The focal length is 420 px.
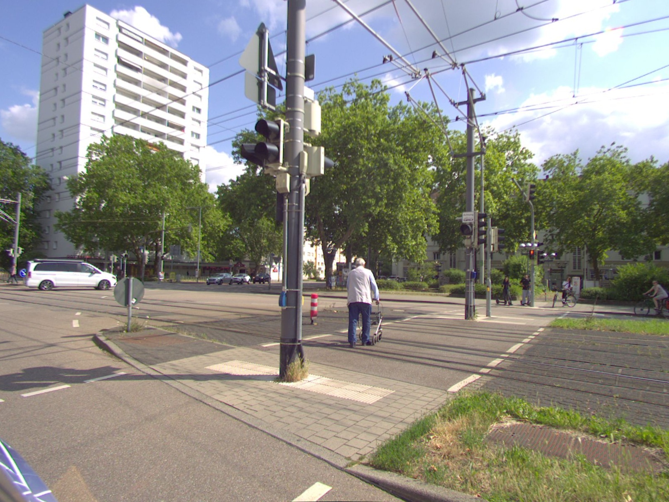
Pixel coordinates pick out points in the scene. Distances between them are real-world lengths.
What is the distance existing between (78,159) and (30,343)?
2959 inches

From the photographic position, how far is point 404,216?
34235 millimetres

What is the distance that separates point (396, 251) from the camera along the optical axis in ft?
122

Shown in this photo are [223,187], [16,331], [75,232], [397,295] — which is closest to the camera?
[16,331]

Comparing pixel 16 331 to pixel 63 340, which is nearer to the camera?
pixel 63 340

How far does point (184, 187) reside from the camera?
68.3 meters

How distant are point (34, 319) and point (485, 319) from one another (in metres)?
14.1

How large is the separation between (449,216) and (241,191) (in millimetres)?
31587

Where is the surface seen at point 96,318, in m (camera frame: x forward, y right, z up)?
(12.58, -7.12, -1.98)

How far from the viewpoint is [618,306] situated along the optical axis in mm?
23784

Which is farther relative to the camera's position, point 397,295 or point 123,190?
point 123,190

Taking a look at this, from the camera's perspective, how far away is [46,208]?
76.8m

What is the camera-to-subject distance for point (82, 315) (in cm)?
1353

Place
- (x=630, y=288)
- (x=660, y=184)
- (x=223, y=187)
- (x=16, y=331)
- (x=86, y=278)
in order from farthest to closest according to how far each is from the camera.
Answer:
(x=660, y=184)
(x=223, y=187)
(x=86, y=278)
(x=630, y=288)
(x=16, y=331)

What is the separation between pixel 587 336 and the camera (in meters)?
10.4

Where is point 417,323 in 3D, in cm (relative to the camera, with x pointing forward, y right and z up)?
(1271, 252, -216)

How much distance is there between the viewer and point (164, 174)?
6651 centimetres

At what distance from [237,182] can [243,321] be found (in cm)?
3260

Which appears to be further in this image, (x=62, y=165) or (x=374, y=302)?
(x=62, y=165)

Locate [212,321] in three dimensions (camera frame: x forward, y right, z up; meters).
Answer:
(12.07, -3.51, -1.98)

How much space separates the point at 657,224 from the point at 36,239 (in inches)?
3586

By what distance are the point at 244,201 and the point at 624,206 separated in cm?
4155

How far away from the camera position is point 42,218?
77282 millimetres
